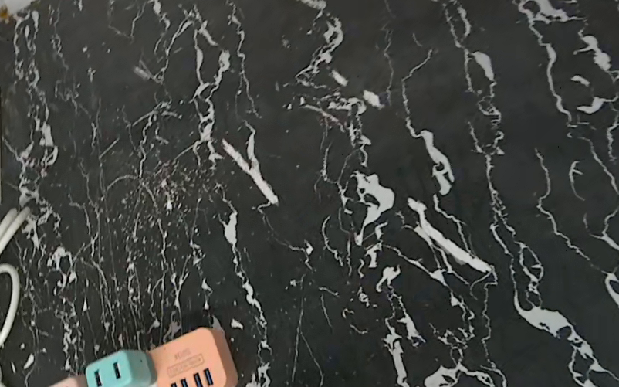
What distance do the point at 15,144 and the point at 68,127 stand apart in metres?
0.076

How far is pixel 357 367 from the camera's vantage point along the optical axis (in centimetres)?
43.2

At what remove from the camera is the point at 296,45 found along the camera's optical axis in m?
0.513

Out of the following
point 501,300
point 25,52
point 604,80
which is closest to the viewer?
point 501,300

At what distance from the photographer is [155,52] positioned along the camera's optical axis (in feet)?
1.784

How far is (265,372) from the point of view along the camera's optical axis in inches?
17.38

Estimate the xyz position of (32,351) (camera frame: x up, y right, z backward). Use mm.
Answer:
(-153, -283, -481)

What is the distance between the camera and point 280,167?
0.485m

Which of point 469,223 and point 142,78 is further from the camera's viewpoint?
point 142,78

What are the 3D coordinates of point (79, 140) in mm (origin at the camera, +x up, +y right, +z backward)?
(56, -256, -534)

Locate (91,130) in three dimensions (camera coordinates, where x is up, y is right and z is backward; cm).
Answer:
(6.6, -24.1, -53.5)

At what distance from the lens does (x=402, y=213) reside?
17.98 inches

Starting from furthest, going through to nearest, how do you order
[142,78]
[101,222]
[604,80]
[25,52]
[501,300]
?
[25,52]
[142,78]
[101,222]
[604,80]
[501,300]

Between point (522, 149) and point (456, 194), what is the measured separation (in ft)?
0.183

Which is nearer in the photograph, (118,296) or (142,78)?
(118,296)

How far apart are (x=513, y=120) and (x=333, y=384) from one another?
23.8 centimetres

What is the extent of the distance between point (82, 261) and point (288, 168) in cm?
22.9

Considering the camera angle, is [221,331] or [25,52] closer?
[221,331]

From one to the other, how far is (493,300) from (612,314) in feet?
0.226

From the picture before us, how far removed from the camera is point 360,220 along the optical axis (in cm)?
46.1

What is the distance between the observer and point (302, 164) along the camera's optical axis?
0.482 m

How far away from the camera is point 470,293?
1.425 feet

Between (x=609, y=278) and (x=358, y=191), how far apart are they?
6.88 inches
